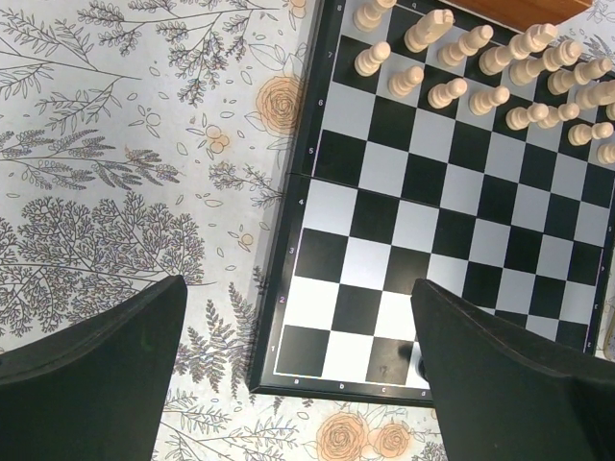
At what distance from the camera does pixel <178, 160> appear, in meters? 0.258m
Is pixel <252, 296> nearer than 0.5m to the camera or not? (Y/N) Y
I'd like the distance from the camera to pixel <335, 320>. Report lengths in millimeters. 272mm
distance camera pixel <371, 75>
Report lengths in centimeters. 27.4cm
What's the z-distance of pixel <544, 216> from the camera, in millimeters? 317mm
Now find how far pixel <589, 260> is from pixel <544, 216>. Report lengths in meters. 0.059m
